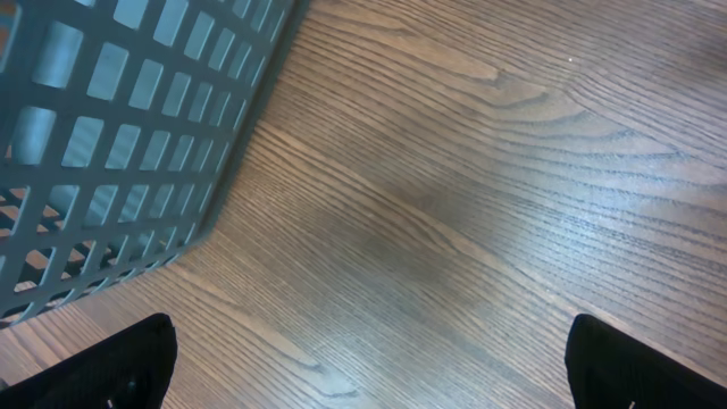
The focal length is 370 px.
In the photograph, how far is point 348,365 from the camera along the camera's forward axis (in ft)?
1.04

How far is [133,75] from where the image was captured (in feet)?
0.58

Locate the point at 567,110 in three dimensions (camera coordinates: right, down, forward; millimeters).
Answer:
(148, -70, 269)

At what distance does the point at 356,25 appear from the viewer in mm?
309

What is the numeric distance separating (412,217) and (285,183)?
4.62 inches

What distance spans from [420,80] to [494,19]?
70mm

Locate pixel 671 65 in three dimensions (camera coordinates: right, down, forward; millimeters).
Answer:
(211, -97, 251)

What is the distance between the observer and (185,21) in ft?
0.63

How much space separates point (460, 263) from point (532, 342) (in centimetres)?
7.9

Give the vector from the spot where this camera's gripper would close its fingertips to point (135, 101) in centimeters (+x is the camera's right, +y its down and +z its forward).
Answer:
(-12.1, -8.9, 9.8)

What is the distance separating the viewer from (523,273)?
0.28 m

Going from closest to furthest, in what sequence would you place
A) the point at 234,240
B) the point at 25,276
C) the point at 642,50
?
the point at 25,276
the point at 642,50
the point at 234,240

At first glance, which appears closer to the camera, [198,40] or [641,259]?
[198,40]

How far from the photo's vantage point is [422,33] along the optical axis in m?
0.29

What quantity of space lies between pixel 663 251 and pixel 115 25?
1.145ft

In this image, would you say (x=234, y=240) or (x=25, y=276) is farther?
(x=234, y=240)

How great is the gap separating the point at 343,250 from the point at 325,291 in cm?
4.0

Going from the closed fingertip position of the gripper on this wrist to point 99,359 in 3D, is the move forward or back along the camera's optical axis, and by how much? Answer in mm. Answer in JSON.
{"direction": "back", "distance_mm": 23}

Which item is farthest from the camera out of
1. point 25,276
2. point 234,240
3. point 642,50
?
point 234,240

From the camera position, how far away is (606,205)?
0.864ft

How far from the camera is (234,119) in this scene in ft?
0.94

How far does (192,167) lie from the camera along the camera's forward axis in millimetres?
264

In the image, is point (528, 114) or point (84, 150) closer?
point (84, 150)

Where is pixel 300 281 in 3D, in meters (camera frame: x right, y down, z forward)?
(-0.058, 0.067, 0.329)

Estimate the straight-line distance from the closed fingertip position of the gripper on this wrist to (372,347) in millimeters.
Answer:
234

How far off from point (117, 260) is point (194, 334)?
15.7 cm

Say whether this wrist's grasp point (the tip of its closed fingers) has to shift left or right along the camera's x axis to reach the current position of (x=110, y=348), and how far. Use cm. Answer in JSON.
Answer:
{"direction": "left", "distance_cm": 5.2}
